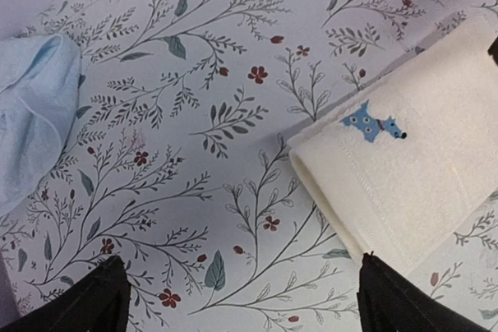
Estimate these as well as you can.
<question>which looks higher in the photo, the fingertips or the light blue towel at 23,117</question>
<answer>the light blue towel at 23,117</answer>
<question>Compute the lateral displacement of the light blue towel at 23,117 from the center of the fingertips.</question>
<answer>0.269m left</answer>
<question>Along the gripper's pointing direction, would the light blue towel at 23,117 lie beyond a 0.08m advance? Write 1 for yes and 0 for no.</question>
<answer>1</answer>
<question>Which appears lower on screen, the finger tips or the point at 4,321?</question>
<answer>the point at 4,321</answer>
